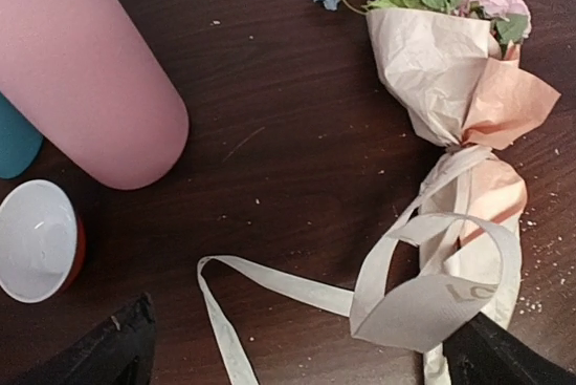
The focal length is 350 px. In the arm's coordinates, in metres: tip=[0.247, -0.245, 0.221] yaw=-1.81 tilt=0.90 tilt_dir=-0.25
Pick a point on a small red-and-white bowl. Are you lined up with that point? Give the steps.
Small red-and-white bowl: at (34, 238)
Going straight down, the gripper lands at: (297, 312)
Offset right in the image ≈ -0.272 m
Offset up in the image ≈ 0.044 m
Image right, in the arm's axes = (cos(yaw), sin(yaw)) = (cos(-1.81), sin(-1.81)) = (-0.237, -0.972)
Image up, in the arm's axes = (-sin(yaw), cos(yaw)) = (0.972, -0.237)
Move = offset right * image right + offset up * image up = -0.272 * (-0.237, -0.972) + 0.044 * (0.972, -0.237) = (0.107, 0.254) m
Target = tip + move = (0.247, -0.245) + (0.107, 0.254) = (0.354, 0.009) m
Distance to move = sqrt(0.107^2 + 0.254^2) = 0.276 m
Lined up (within 0.02 m)? 0.276 >= 0.02, so no
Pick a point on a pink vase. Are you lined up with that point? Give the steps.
Pink vase: at (65, 60)
Going straight down, the gripper lands at: (297, 312)
Offset right in the image ≈ -0.137 m
Offset up in the image ≈ 0.126 m
Image right, in the arm's axes = (cos(yaw), sin(yaw)) = (cos(-1.81), sin(-1.81)) = (-0.237, -0.972)
Image up, in the arm's axes = (-sin(yaw), cos(yaw)) = (0.972, -0.237)
Move = offset right * image right + offset up * image up = -0.137 * (-0.237, -0.972) + 0.126 * (0.972, -0.237) = (0.155, 0.103) m
Target = tip + move = (0.247, -0.245) + (0.155, 0.103) = (0.402, -0.142) m
Distance to move = sqrt(0.155^2 + 0.103^2) = 0.186 m
Lined up (within 0.02 m)? 0.186 >= 0.02, so no
